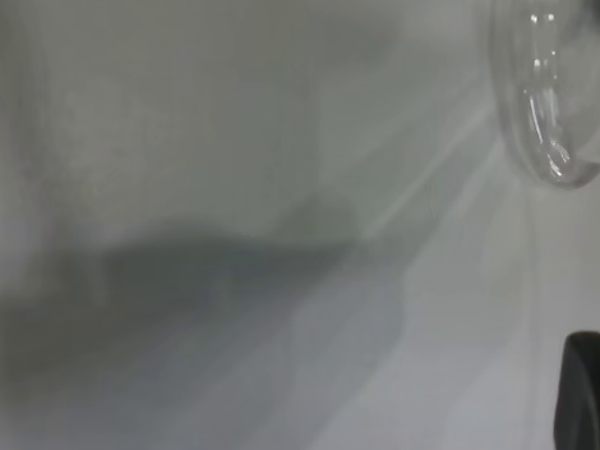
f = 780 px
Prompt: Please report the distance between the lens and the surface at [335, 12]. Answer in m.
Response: 0.119 m

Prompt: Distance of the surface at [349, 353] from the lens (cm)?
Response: 14.4 cm

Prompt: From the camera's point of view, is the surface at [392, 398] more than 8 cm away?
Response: yes

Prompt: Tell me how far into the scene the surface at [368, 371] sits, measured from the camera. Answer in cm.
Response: 15.1 cm

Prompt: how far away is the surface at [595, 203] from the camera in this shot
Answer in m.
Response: 0.233 m

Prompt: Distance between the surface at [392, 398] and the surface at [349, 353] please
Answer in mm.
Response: 23 mm

